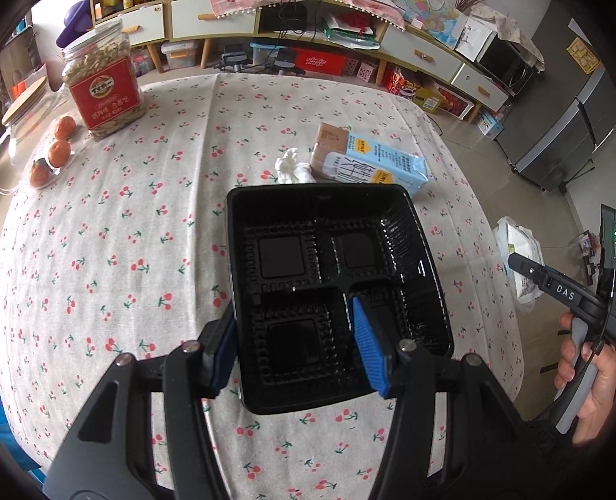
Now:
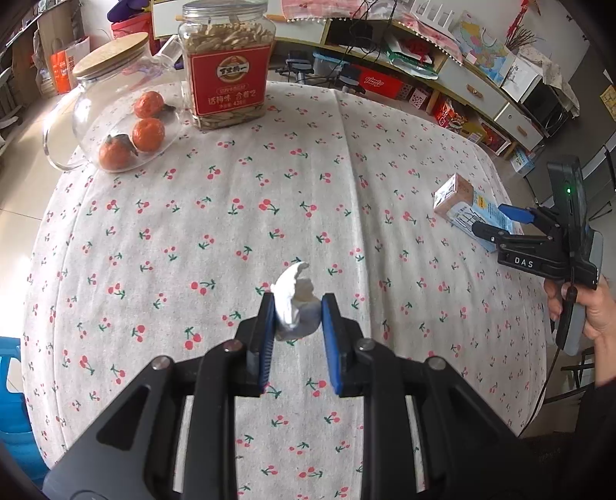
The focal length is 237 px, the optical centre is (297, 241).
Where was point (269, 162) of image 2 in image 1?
[134, 155]
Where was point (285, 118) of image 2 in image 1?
[160, 112]
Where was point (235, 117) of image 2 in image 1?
[117, 123]
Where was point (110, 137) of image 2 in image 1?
[34, 162]
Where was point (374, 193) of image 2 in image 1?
[228, 160]
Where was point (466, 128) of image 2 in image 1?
[420, 95]
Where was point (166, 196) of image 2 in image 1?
[65, 199]
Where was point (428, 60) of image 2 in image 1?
[369, 31]
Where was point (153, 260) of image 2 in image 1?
[54, 249]
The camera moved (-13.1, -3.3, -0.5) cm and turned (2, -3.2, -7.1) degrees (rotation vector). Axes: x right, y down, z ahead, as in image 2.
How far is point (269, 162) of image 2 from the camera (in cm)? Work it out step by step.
Same point in image 1: (134, 155)
Lens distortion: too large to triangulate
Depth by eye: about 22.7 cm
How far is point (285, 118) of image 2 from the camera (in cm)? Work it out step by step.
Same point in image 1: (160, 112)
Lens distortion: too large to triangulate
Depth by eye: about 26.0 cm
